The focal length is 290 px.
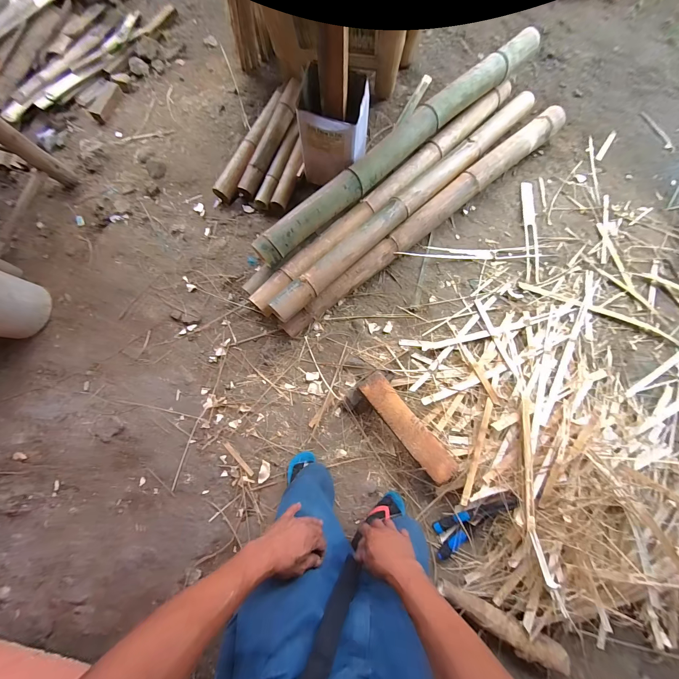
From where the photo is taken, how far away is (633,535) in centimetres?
101.3

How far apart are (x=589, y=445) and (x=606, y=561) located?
1.228 ft

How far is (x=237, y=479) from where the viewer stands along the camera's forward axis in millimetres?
1156

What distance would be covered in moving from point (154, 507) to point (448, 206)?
1.69m

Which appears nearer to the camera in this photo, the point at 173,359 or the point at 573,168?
the point at 173,359

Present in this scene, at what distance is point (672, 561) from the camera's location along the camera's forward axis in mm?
1037

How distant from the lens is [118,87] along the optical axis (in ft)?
5.44

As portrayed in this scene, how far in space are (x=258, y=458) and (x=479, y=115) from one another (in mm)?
1798

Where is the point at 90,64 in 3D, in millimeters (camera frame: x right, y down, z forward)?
(-1403, -1547, 1658)

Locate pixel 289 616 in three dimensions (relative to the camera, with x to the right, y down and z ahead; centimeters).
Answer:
(-7.7, 42.5, 45.1)

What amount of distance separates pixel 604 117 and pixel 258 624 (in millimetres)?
2465

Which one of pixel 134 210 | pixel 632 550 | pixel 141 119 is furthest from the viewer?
pixel 141 119

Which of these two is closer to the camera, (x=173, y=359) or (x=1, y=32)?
(x=173, y=359)

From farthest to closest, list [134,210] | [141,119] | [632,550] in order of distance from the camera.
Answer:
[141,119] > [134,210] > [632,550]

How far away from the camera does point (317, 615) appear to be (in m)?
0.47

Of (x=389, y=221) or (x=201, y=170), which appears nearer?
(x=389, y=221)

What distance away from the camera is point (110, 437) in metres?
1.16

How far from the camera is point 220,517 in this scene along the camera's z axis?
112.3cm

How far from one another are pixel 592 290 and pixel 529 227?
0.39 meters

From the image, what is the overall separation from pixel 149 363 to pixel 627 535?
1910mm

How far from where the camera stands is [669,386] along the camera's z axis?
4.020ft

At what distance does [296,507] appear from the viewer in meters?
0.57

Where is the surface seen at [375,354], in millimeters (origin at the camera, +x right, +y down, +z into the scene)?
(151, 60, 1220)
